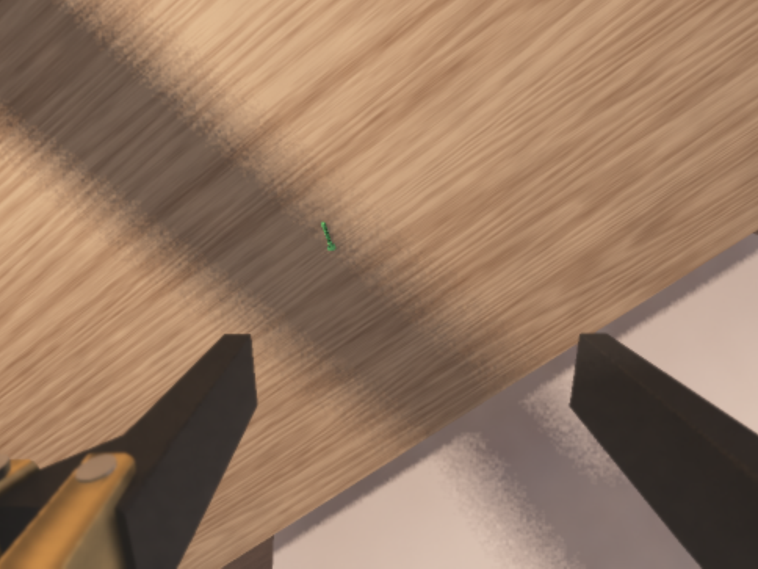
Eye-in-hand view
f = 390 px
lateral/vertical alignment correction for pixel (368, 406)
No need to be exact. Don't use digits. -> Left by sixteen millimetres, down by two hundred eighteen millimetres.
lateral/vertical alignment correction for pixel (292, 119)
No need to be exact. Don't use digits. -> Left by seventy-four millimetres, up by eighty-seven millimetres.
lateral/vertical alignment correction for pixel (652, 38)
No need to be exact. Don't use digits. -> Right by two hundred nineteen millimetres, up by one hundred fifty-five millimetres.
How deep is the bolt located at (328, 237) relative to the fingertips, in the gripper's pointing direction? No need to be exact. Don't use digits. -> Two hundred forty-four millimetres.
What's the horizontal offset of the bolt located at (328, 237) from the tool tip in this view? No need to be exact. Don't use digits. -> Left by fifty-one millimetres.
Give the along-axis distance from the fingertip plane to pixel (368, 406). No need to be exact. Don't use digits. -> Three hundred one millimetres.
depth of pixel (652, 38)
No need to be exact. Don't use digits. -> Three hundred twenty-one millimetres.
